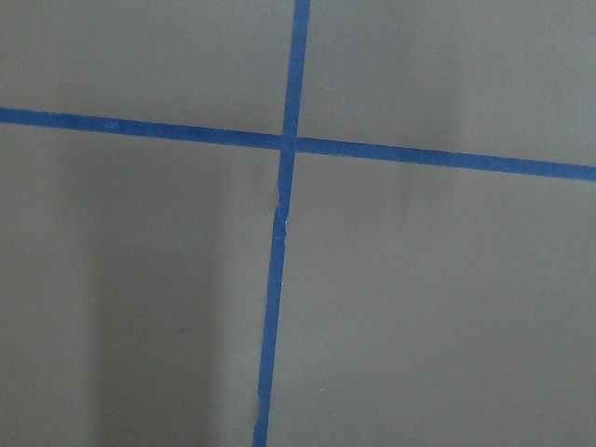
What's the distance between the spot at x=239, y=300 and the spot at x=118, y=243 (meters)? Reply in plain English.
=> The estimated distance from the spot at x=118, y=243 to the spot at x=239, y=300 is 0.093 m.
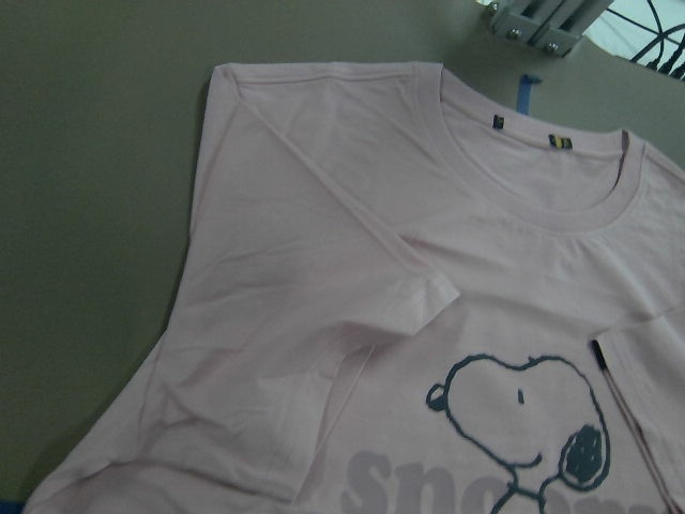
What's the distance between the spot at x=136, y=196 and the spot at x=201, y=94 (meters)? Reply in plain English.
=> The estimated distance from the spot at x=201, y=94 to the spot at x=136, y=196 is 0.079 m.
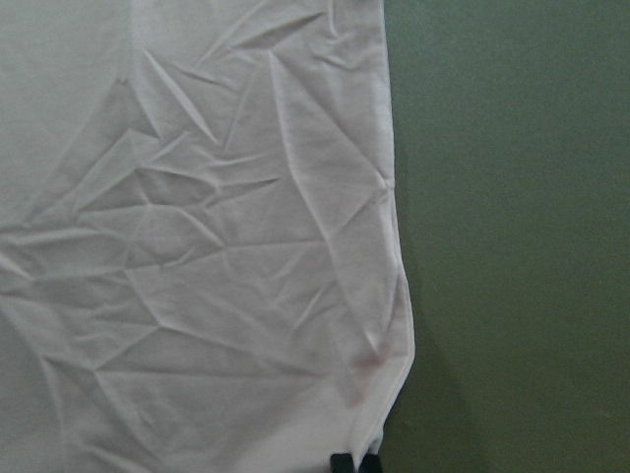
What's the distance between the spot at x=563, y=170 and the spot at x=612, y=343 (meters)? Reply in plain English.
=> The estimated distance from the spot at x=612, y=343 to the spot at x=563, y=170 is 0.069 m.
